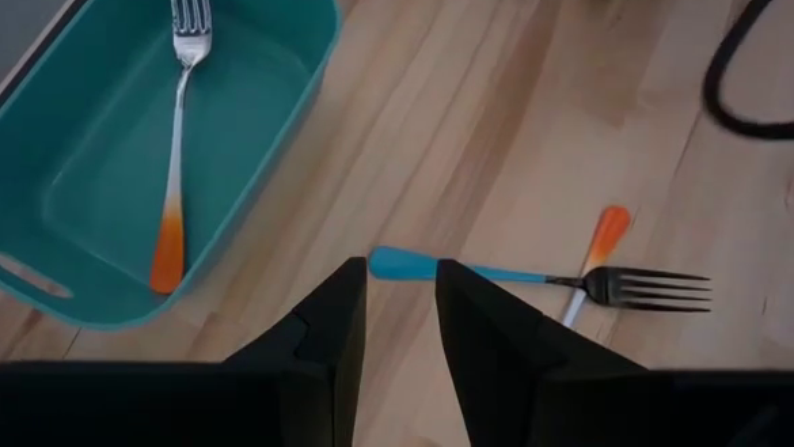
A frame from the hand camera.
<question>Suppose a sheet of paper hides the photo's right half. Would most of the orange-handled fork located at (x=178, y=136) be hidden?
A: no
B: yes</question>
<answer>A</answer>
<question>If the teal-blue-handled fork located at (x=530, y=277) rolls and bumps the orange-handled fork located at (x=178, y=136), does the orange-handled fork located at (x=178, y=136) get pushed right or left as the camera sees it?
A: right
B: left</question>
<answer>B</answer>
<question>Suppose the image is rotated 180 degrees. Which of the orange-handled fork located at (x=178, y=136) or the teal-blue-handled fork located at (x=530, y=277) would end up nearer the top edge?
A: the orange-handled fork
B: the teal-blue-handled fork</question>
<answer>B</answer>
<question>After a quarter turn clockwise of the image, which of the teal-blue-handled fork located at (x=530, y=277) or the orange-handled fork located at (x=178, y=136) lies closer to the left edge?
A: the teal-blue-handled fork
B: the orange-handled fork</question>
<answer>A</answer>
